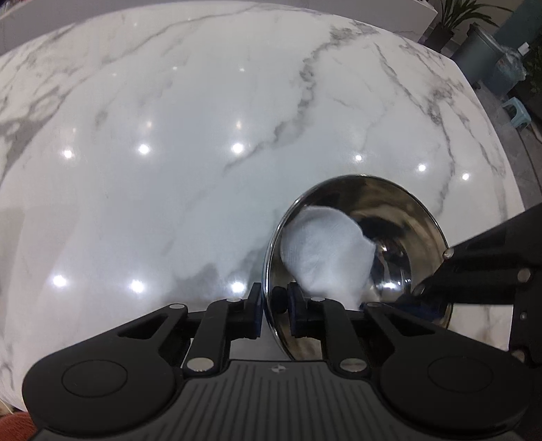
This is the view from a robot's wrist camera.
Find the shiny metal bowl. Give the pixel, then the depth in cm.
(394,211), 15.9 cm
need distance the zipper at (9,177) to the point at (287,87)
no zipper visible
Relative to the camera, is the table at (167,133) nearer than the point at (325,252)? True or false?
false
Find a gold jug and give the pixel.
no gold jug in this image
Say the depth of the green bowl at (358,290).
green bowl not visible
